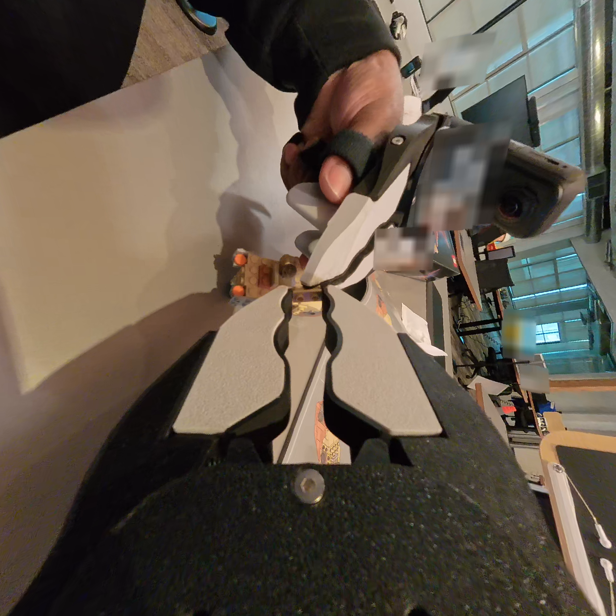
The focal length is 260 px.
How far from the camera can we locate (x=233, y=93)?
256 millimetres

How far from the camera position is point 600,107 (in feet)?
14.100

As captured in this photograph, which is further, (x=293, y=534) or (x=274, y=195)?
(x=274, y=195)

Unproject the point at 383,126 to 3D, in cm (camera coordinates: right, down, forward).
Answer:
(4.6, -11.0, 15.6)

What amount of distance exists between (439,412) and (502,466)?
0.051ft

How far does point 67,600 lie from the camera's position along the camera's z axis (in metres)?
0.037

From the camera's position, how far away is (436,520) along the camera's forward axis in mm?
45

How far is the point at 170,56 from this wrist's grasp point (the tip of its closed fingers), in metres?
1.586

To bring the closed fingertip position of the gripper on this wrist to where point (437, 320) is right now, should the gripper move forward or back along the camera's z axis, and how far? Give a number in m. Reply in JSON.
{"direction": "forward", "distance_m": 0.520}

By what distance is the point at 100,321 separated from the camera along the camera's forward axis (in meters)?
0.138

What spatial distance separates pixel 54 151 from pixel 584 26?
22.787 ft

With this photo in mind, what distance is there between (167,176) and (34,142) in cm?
6.6

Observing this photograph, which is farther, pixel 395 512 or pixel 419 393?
pixel 419 393

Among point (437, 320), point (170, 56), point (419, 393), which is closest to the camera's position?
point (419, 393)

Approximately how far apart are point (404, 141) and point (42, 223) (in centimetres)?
19.1

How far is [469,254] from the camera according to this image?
2767mm

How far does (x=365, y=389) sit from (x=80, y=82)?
23.6cm

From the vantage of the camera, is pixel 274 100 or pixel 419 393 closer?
pixel 419 393

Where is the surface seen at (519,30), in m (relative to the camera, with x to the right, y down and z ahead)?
(3.457, -4.537, 4.223)

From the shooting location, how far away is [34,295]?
0.121 metres

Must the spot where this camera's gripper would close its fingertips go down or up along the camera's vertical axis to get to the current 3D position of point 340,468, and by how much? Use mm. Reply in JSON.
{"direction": "down", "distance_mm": 42}

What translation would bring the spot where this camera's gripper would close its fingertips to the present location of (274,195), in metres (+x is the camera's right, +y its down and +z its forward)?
(-0.035, -0.109, 0.128)

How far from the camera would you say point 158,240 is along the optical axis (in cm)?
17.0

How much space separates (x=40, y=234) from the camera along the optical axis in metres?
0.127

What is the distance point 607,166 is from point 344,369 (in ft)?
25.647

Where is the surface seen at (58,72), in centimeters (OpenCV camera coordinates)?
(-13.9, -13.1, 14.4)

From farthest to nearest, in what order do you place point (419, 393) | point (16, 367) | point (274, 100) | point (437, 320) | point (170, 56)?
point (170, 56) > point (437, 320) > point (274, 100) > point (16, 367) > point (419, 393)
